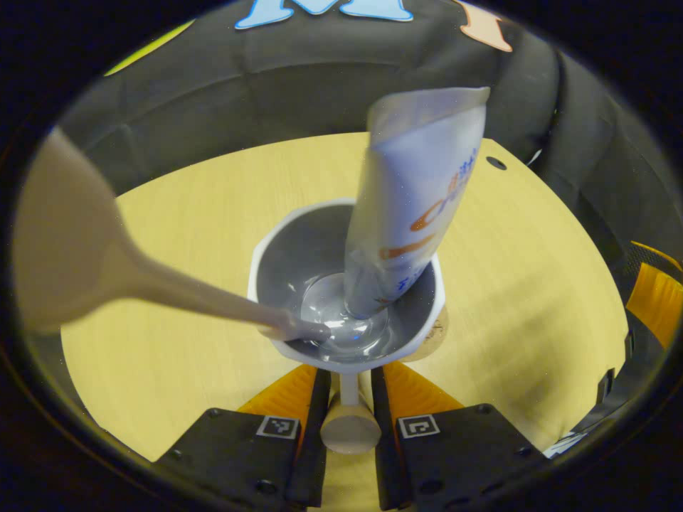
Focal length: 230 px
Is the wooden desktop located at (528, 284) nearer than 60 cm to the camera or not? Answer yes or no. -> yes
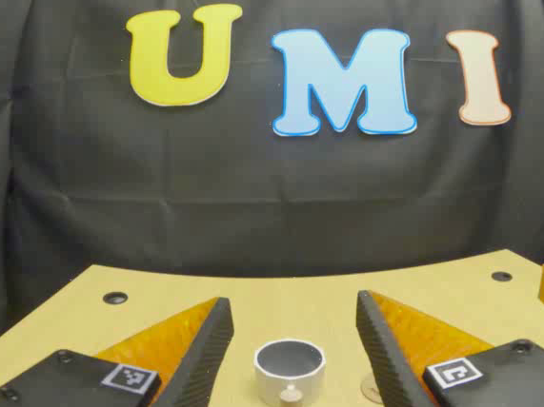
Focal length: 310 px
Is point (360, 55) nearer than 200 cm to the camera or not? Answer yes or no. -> yes
